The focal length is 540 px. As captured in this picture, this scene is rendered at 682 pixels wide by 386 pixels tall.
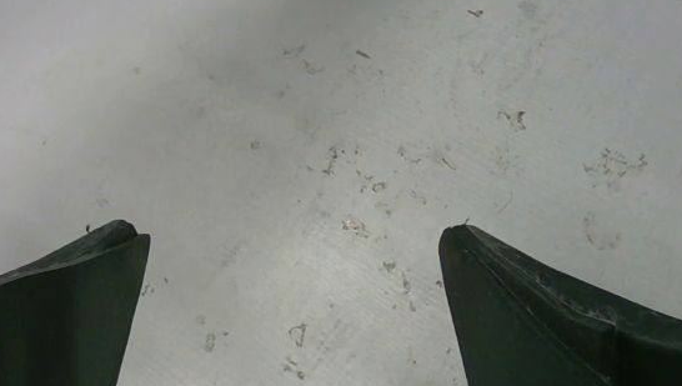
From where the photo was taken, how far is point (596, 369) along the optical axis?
0.077 metres

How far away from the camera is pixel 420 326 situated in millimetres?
342

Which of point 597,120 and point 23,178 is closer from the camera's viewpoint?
point 597,120

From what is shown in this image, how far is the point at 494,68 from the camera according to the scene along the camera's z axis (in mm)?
400

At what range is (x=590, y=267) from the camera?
34.1cm

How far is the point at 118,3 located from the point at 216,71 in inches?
5.42

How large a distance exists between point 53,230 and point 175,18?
20.8 cm

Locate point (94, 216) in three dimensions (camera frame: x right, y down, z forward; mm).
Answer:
(-190, 18, 405)

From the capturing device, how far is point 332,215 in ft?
1.238

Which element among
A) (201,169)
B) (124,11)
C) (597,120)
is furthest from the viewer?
(124,11)

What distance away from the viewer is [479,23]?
0.416 metres

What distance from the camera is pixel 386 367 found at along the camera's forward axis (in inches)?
13.26

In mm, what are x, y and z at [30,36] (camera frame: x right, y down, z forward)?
(-294, -148, 484)

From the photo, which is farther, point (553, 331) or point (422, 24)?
point (422, 24)

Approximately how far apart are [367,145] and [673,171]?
196mm

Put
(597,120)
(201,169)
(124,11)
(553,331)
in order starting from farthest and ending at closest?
(124,11) > (201,169) > (597,120) > (553,331)

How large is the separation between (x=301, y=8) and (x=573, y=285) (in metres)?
0.393

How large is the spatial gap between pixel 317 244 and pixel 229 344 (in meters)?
0.088

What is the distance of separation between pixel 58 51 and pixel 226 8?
16.3cm

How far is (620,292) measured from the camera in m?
0.334

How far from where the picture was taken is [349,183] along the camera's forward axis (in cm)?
38.4

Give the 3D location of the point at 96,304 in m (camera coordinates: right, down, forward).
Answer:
(-0.053, 0.024, 0.114)

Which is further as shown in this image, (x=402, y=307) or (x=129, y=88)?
(x=129, y=88)
